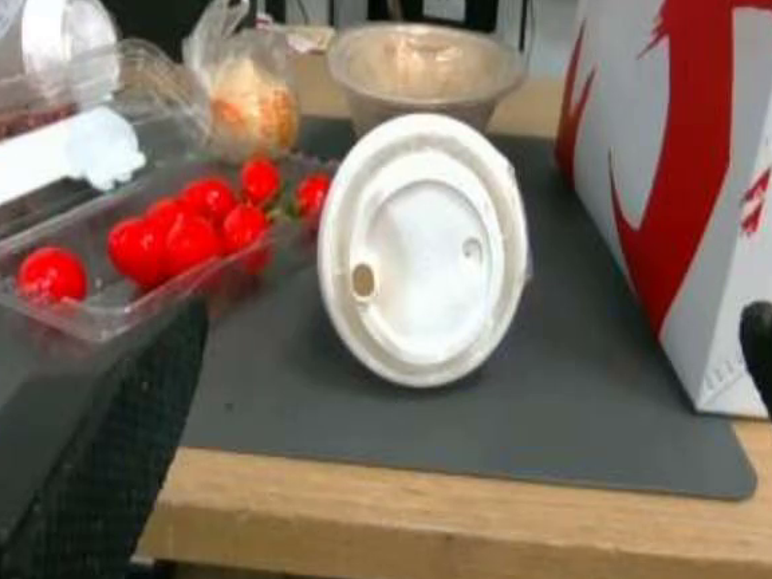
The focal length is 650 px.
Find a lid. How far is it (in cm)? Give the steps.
Pixel: (422, 247)
Edges: (316, 250), (530, 250)
Apparent size = 530 − 316 = 214 px
Actual size ≈ 9.6 cm
Depth = focal length × actual size / apparent size = 650 × 9.6 / 214 = 29.2 cm
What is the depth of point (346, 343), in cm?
29.8
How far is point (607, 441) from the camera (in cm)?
28.1
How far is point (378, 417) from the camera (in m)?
0.284
